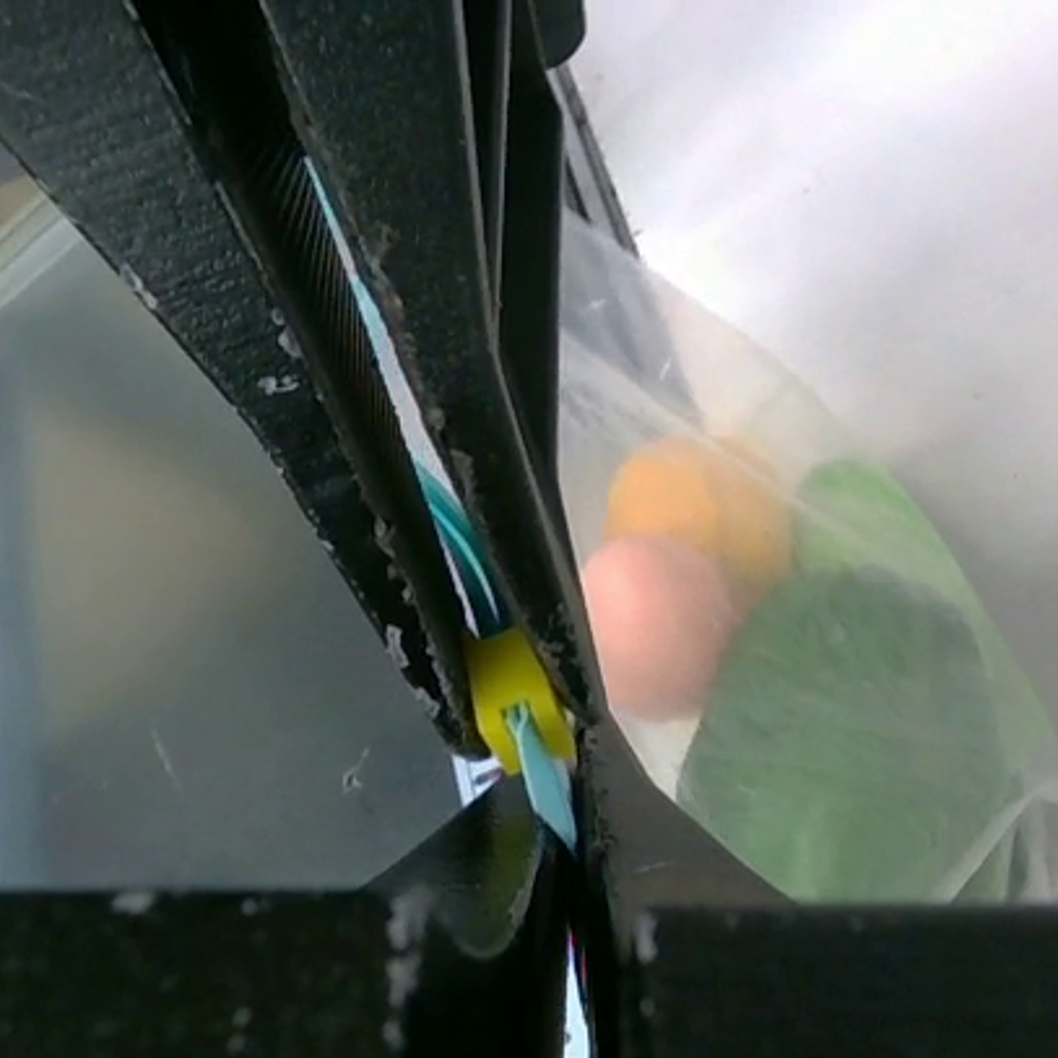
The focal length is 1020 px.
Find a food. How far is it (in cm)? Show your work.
Location: (661, 609)
Edge pixels: (647, 537), (683, 716)
Size in pixels = √((683 − 647)² + (716 − 537)²) = 183 px
Actual size ≈ 7.4 cm
Distance from the camera = focal length × actual size / size in pixels = 1020 × 7.4 / 183 = 41.2 cm
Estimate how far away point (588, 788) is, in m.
0.111
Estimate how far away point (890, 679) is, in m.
0.360
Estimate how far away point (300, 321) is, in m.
0.100
